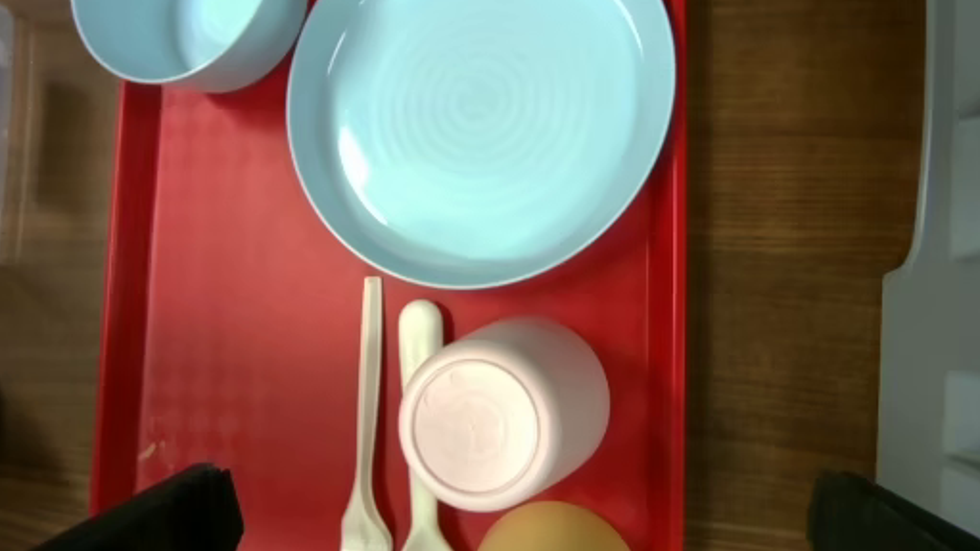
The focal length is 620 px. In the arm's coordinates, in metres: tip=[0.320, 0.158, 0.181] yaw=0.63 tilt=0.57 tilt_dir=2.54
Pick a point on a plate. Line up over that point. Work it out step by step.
Plate: pixel (480, 100)
Spot straight below the gripper: (613, 389)
Error right in the image ≈ -0.063 m
Error up in the image ≈ 0.136 m
Image right, in the arm's axes = (cos(yaw), sin(yaw)) = (cos(0.63), sin(0.63)) = (0.808, 0.589)
Image up, in the arm's axes = (-sin(yaw), cos(yaw)) = (-0.589, 0.808)
Move = error right · image right + error up · image up = -0.063 · (0.808, 0.589) + 0.136 · (-0.589, 0.808) = (-0.131, 0.073) m
Target = tip + move = (0.320, 0.158) + (-0.131, 0.073) = (0.189, 0.231) m
Length of the move = √((-0.131)² + 0.073²) = 0.150 m
Lined up already (within 0.02 m)? 0.150 ≥ 0.02, so no
